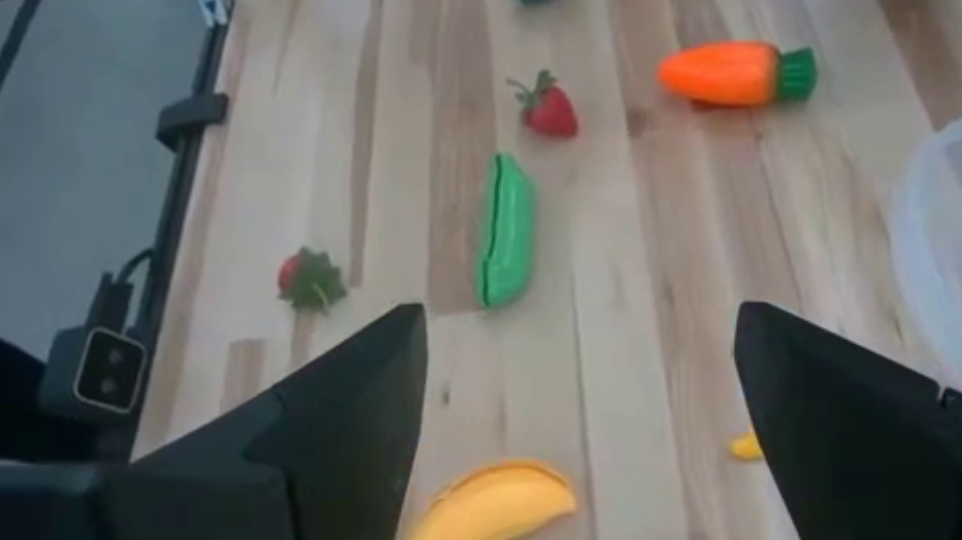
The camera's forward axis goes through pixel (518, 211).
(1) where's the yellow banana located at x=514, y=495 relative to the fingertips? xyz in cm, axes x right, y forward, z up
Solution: [-1.3, 21.0, -11.5]
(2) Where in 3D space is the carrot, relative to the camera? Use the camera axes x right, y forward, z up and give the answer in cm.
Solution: [12.7, 40.4, 8.4]
